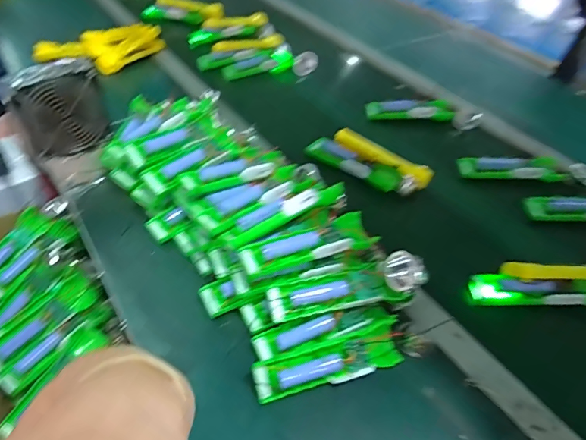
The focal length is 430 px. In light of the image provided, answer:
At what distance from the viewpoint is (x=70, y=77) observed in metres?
0.599

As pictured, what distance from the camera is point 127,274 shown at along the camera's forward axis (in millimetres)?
574

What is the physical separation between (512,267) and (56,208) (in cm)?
75.7

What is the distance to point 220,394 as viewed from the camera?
0.457 metres

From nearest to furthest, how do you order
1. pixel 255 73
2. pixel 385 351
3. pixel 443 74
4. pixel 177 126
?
pixel 385 351
pixel 177 126
pixel 255 73
pixel 443 74

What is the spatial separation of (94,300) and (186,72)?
2.175ft

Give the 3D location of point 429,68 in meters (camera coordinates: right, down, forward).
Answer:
(0.366, -0.408, 1.162)

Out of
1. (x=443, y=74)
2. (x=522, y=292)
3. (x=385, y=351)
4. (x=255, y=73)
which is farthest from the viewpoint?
(x=443, y=74)

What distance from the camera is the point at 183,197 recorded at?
59.0 cm

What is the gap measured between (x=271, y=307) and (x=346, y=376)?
0.111m

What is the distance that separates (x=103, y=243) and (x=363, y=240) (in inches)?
14.71

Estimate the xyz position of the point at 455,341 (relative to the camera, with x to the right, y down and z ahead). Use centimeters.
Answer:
(20.0, 14.9, 53.3)

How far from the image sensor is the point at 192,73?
1096 mm

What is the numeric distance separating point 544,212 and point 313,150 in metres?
0.395

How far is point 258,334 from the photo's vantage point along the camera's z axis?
1.613 ft

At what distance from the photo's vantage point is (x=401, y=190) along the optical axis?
2.333ft

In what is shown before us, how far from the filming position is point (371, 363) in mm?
478

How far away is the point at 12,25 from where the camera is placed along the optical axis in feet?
4.720

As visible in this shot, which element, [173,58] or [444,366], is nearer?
[444,366]

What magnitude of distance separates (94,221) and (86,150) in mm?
123

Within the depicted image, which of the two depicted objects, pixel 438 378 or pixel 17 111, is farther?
pixel 17 111

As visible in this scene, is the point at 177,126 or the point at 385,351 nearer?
the point at 385,351

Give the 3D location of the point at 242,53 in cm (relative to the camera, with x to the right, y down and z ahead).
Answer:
(-12.2, -40.3, 102.6)
